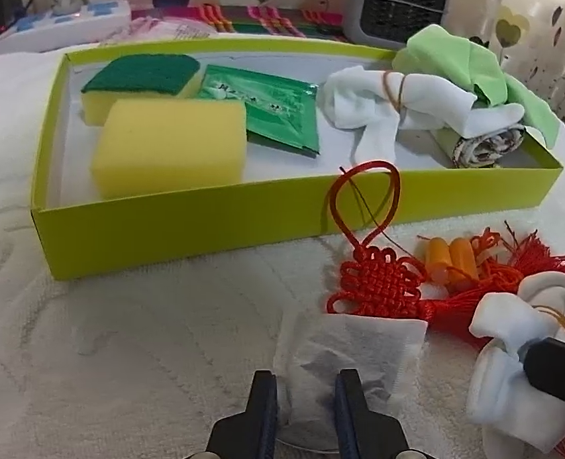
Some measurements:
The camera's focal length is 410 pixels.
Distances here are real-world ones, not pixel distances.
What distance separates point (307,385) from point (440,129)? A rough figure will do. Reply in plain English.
Approximately 182 mm.
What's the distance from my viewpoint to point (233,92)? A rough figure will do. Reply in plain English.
Roughly 222 mm.
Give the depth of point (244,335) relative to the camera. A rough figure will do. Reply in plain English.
Its depth is about 137 mm.
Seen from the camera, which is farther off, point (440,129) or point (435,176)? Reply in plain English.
Point (440,129), it's more distant.
